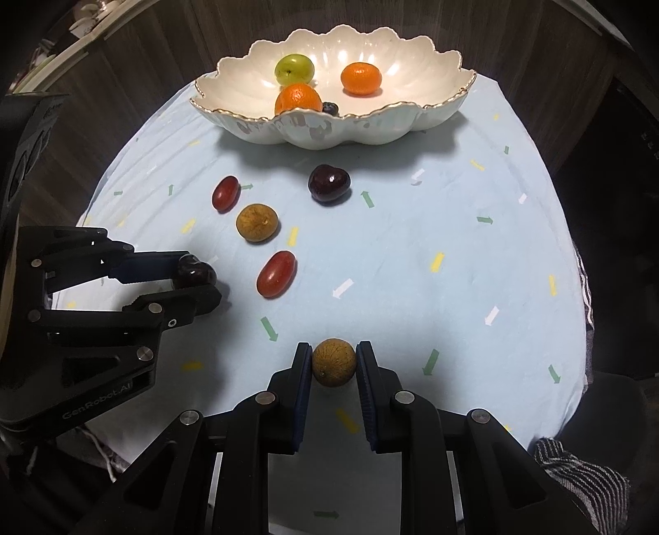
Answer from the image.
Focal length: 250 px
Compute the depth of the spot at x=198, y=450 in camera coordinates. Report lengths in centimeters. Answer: Close to 5.2 cm.
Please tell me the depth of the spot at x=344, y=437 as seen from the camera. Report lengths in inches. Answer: It's about 4.7 in away.
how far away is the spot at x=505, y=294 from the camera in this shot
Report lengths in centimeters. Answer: Around 14.0 cm.
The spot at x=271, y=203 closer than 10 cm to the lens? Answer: No
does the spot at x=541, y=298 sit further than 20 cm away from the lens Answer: No
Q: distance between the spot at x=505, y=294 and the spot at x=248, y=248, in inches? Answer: approx 7.0 in
